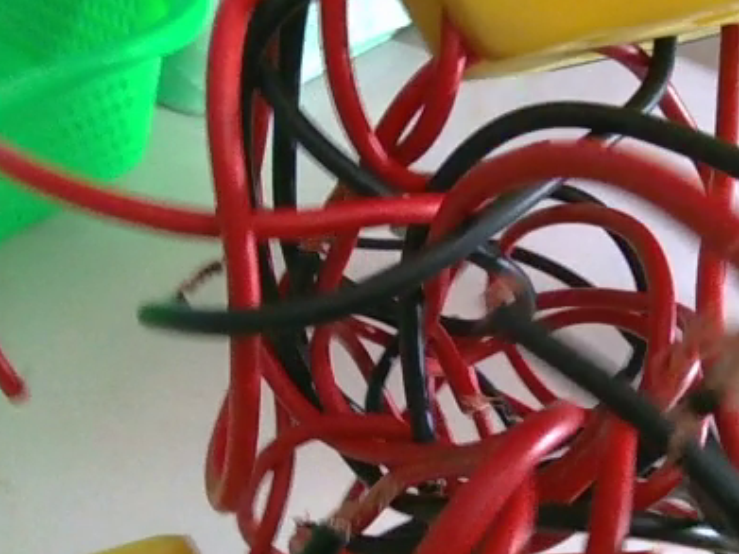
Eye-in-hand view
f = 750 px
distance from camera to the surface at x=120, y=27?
40.5 centimetres
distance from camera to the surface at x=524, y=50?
8.2 centimetres
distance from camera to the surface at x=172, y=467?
29.2 centimetres
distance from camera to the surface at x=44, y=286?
34.9 centimetres
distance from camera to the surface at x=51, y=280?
35.1 centimetres
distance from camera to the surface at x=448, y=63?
8.6 centimetres
